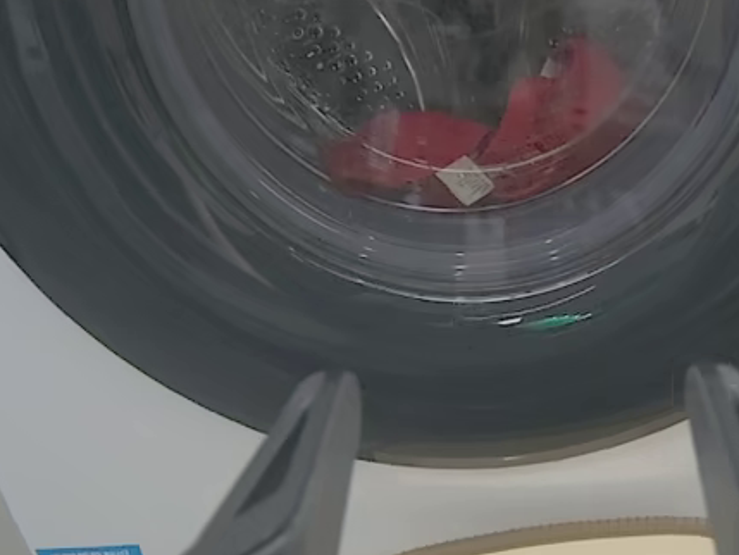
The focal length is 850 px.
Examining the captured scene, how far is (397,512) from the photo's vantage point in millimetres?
502

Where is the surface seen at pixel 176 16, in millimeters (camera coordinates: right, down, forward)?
(-86, -117, 391)

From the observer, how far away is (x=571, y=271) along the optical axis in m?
0.424

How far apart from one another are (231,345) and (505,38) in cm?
21.3

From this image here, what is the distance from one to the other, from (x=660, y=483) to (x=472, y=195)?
20.4cm

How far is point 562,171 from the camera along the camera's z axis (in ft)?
1.528

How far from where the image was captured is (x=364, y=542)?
51.5cm

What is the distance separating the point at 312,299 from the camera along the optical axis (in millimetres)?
418

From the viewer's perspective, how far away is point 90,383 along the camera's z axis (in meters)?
0.461

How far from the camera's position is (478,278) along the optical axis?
43.8cm

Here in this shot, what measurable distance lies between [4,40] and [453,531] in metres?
0.352

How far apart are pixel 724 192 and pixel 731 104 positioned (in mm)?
42

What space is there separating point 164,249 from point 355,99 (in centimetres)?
13.8

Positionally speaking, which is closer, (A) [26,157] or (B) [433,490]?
(A) [26,157]

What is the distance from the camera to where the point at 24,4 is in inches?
13.94

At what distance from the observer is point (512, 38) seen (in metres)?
0.444

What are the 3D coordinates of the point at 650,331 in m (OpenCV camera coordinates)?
(0.134, 0.028, 0.391)

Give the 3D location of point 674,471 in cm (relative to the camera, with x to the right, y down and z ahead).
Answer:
(17.9, 11.6, 47.9)

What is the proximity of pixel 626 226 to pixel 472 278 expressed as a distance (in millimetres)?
84
